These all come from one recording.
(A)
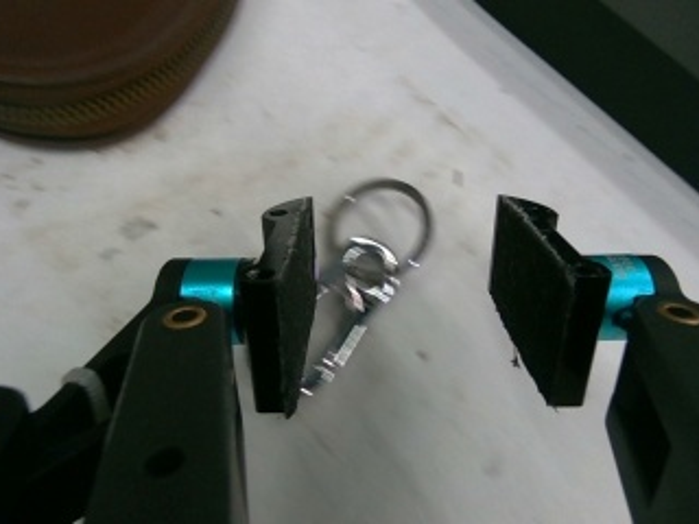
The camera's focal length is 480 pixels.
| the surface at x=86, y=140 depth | 5 in. |
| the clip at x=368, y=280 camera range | 5 in. |
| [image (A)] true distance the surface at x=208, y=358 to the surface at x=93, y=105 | 4 in. |
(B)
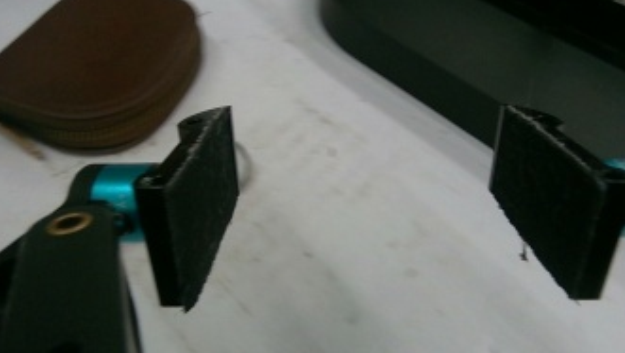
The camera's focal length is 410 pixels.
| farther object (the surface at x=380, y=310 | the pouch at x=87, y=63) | The pouch at x=87, y=63. |
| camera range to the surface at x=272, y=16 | 11 in. |
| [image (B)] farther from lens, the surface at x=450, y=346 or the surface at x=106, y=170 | The surface at x=450, y=346. |
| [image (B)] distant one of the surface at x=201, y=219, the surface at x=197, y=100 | The surface at x=197, y=100. |
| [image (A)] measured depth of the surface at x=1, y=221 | 5 in. |
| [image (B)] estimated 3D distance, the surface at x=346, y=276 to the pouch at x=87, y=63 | 6 in. |
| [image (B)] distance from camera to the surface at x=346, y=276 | 7 in. |
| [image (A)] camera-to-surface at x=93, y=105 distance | 5 in. |
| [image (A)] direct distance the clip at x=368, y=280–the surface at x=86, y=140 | 3 in. |
